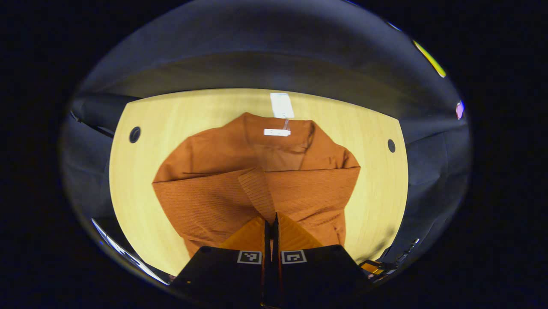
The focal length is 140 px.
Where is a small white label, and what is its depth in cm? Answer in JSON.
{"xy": [275, 132], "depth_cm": 31.1}
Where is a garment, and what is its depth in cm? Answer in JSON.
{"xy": [244, 164], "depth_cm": 28.9}
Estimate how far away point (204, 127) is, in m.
0.294
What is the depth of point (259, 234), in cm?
9.7
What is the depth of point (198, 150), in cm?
28.0
